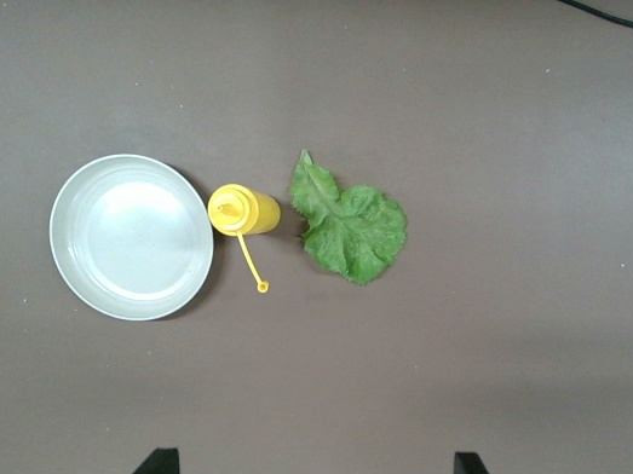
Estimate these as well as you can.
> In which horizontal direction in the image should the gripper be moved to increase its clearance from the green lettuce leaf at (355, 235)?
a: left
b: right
a
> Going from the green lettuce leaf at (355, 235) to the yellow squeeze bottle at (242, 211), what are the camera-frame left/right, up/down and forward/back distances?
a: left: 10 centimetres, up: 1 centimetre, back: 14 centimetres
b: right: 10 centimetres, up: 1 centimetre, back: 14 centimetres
a
